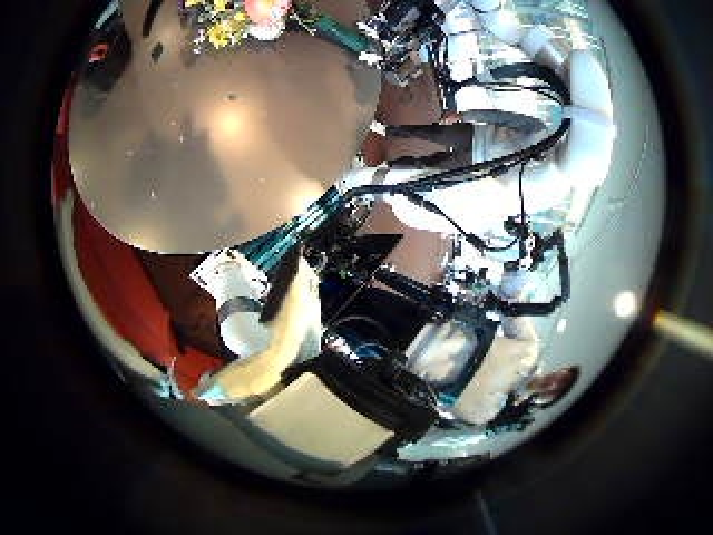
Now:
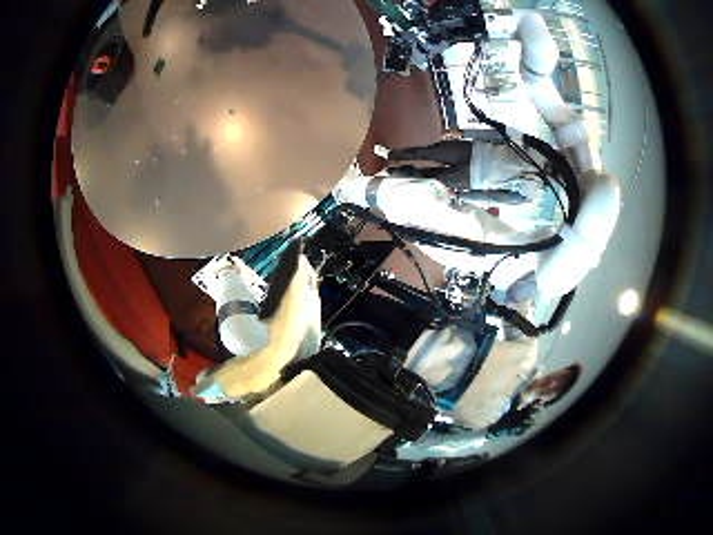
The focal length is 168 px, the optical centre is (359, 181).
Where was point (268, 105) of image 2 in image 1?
[269, 91]
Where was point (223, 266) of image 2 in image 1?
[223, 261]
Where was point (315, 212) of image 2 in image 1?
[318, 204]
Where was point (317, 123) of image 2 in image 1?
[320, 111]
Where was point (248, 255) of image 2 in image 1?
[249, 248]
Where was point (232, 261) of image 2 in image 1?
[232, 256]
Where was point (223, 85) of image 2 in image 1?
[222, 70]
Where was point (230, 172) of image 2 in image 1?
[229, 162]
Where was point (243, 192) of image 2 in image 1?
[243, 183]
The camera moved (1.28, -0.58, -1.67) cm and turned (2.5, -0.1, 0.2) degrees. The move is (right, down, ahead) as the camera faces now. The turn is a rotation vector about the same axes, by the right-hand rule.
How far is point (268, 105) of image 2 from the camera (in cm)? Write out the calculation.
Same point in image 1: (269, 91)
Lens distortion: too large to triangulate
Depth ~ 30.6 cm
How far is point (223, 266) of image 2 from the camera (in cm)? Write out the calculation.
Same point in image 1: (223, 261)
Lens distortion: too large to triangulate
Depth ~ 30.1 cm
